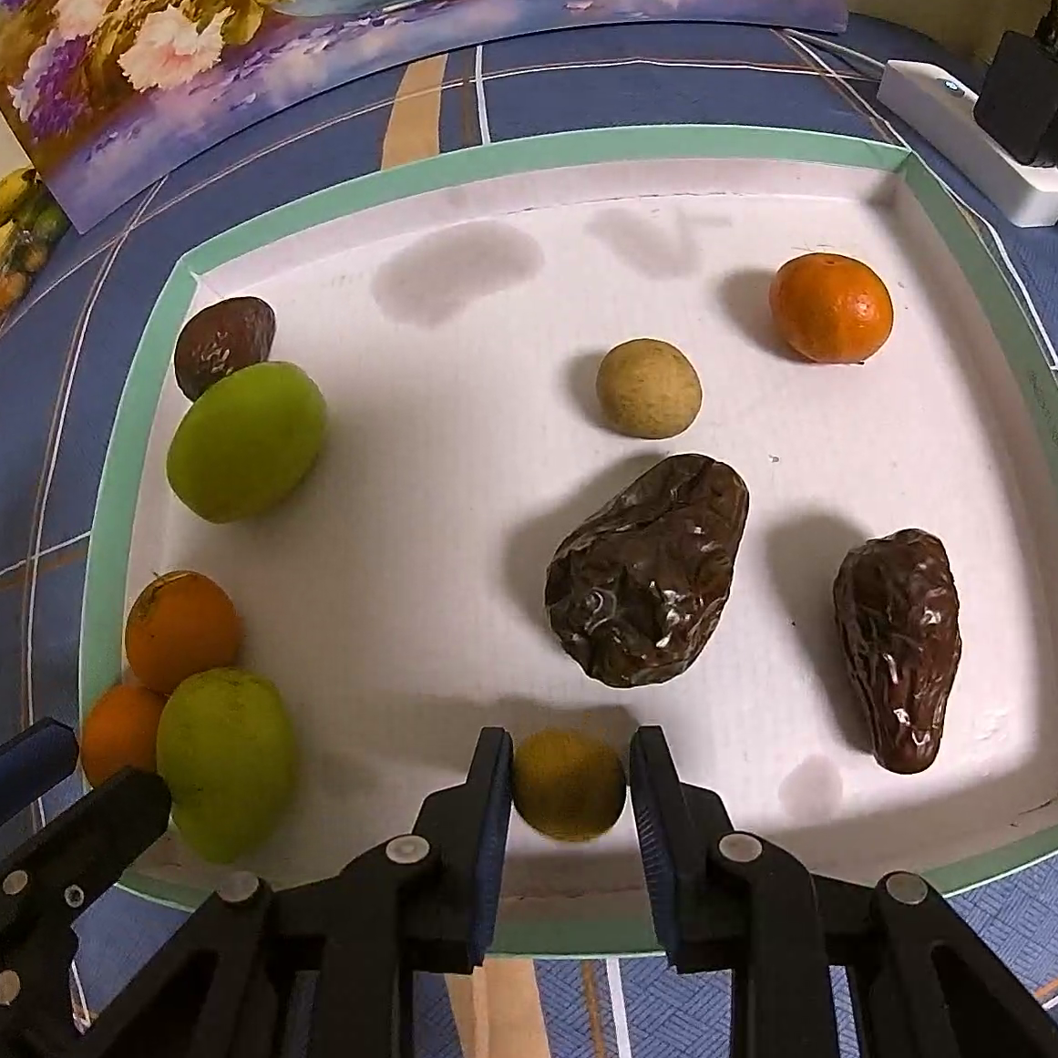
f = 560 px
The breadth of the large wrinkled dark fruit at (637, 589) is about 1.4 in.
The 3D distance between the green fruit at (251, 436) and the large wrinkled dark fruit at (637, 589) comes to 4.1 in.
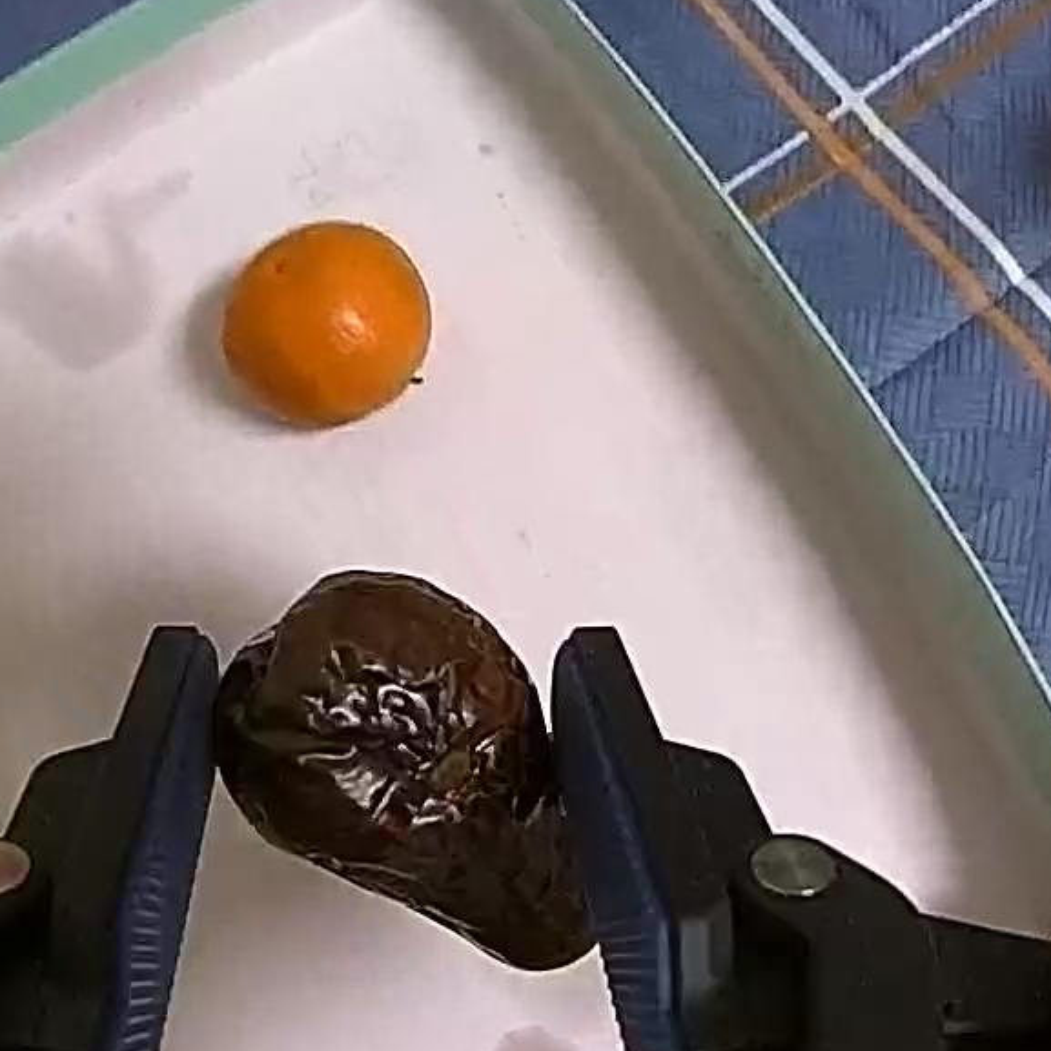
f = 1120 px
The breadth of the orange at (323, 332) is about 1.3 in.
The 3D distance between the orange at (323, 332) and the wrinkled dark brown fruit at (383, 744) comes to 3.3 in.
